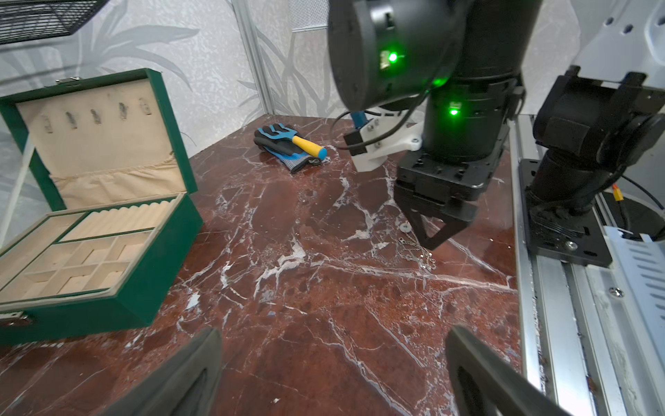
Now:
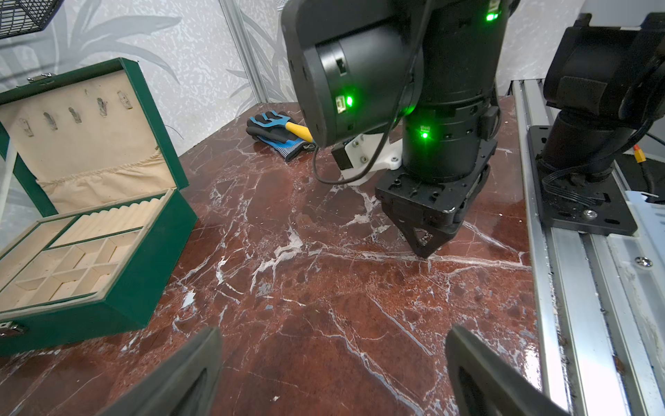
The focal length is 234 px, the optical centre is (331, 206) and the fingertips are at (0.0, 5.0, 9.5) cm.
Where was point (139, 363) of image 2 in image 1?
[143, 360]
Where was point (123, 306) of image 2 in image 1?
[132, 303]
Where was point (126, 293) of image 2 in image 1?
[135, 291]
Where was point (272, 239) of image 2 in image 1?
[275, 248]
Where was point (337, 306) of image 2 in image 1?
[337, 316]
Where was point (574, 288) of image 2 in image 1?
[555, 312]
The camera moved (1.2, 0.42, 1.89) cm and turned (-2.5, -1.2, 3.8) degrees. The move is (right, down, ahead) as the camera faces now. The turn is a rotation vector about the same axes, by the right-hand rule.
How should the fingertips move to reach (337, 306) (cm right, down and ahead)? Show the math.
Match in image 1: (337, 316)
Lens distortion: small, but non-square pixels can throw off triangulation
Estimated depth ≈ 23.6 cm
Right of the camera ≈ 0.7 cm
Down from the camera ≈ 9.4 cm
Offset = (right, down, depth) - fingertips = (0.7, 9.4, 23.6) - (0.0, 5.0, 9.5) = (0.7, 4.4, 14.1) cm
Between the fingers? no
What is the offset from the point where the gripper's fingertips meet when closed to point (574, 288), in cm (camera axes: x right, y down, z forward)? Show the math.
Match in image 1: (555, 312)
Lens distortion: small
Corrected for the turn = (555, 312) rotated by (2.5, 1.2, -3.8) degrees = (567, 287)
Shift in x = 567 - 574 = -7 px, too small to triangulate
Estimated depth ≈ 20.5 cm
Right of the camera ≈ 21.4 cm
Down from the camera ≈ 6.7 cm
Offset = (right, down, depth) - fingertips = (21.4, 6.7, 20.5) - (0.0, 5.0, 9.5) = (21.4, 1.7, 11.0) cm
Between the fingers? no
